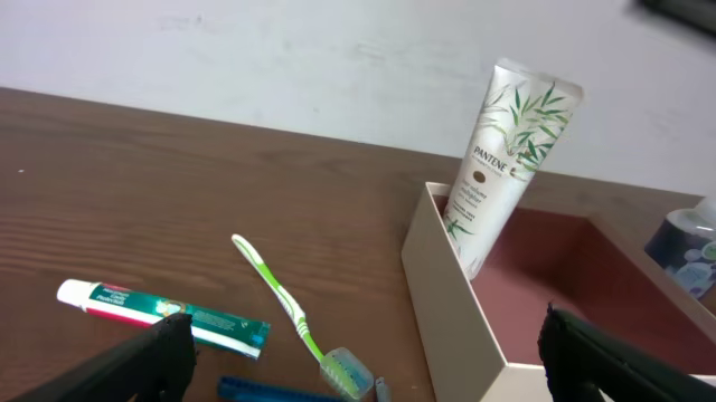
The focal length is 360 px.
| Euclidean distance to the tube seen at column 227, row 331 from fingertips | 0.198 m |
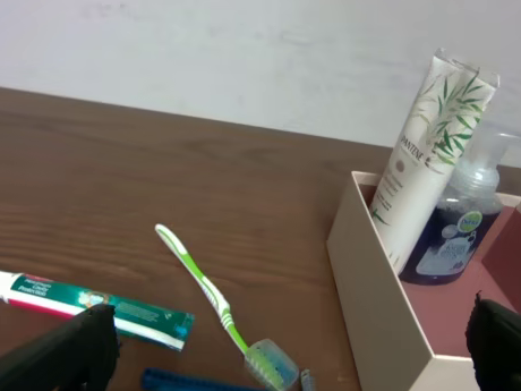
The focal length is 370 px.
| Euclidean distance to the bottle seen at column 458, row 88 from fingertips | 0.223 m |
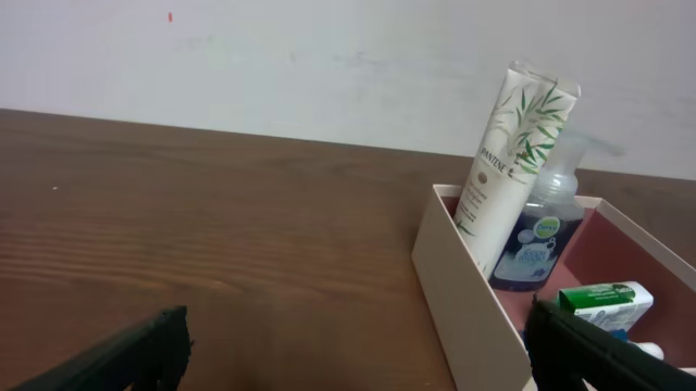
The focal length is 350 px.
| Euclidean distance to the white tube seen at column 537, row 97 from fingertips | 0.224 m |
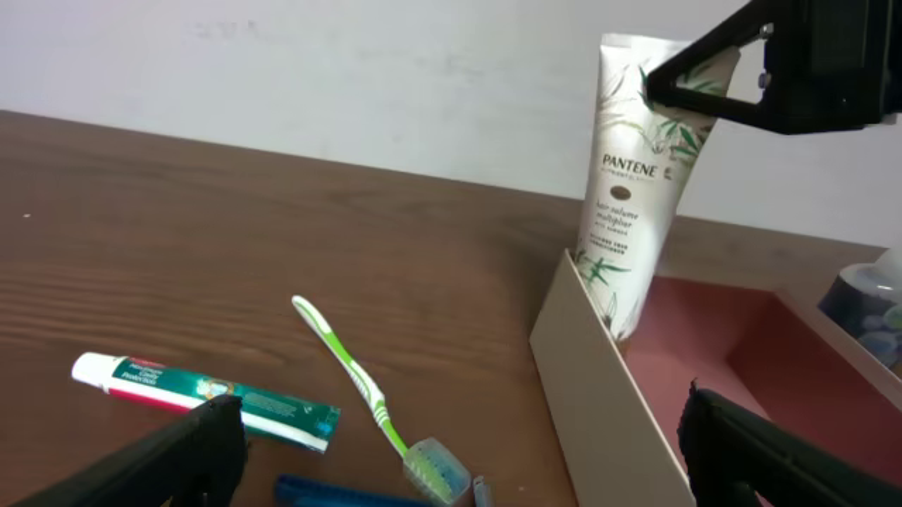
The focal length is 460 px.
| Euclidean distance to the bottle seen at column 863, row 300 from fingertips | 0.439 m |
